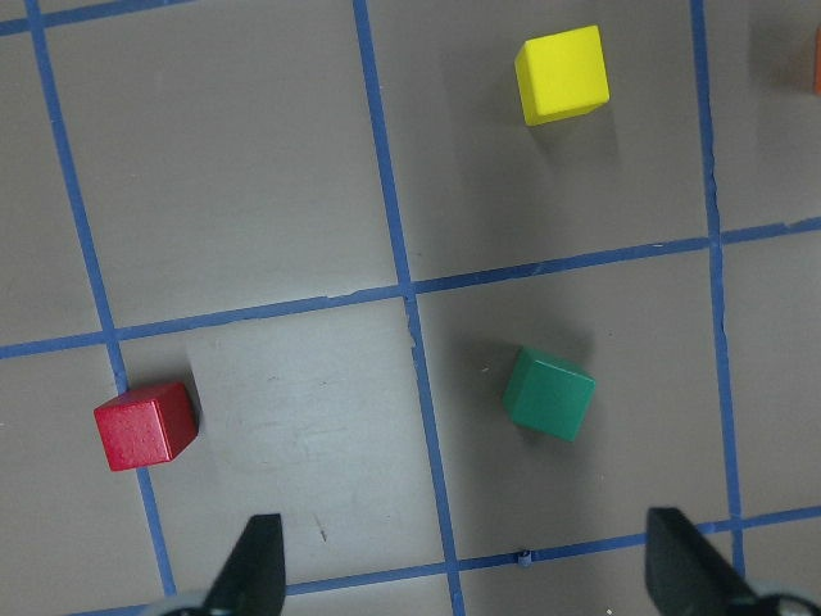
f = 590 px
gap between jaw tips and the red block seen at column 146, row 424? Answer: 34.3 cm.
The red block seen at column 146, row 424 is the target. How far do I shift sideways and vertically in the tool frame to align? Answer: Left by 20.9 cm / down by 5.6 cm.
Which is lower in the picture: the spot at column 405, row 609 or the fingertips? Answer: The spot at column 405, row 609.
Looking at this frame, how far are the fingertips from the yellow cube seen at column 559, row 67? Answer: 33.1 cm.
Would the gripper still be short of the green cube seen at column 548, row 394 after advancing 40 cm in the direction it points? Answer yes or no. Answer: No.
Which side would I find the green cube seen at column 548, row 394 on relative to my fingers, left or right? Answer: Right.
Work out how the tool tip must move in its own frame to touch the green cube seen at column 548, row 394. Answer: Right by 8.1 cm / down by 3.2 cm / forward by 26.2 cm.
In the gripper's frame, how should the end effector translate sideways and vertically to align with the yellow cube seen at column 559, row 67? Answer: Right by 8.2 cm / up by 19.1 cm.
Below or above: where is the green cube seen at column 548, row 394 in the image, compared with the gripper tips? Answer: Above.
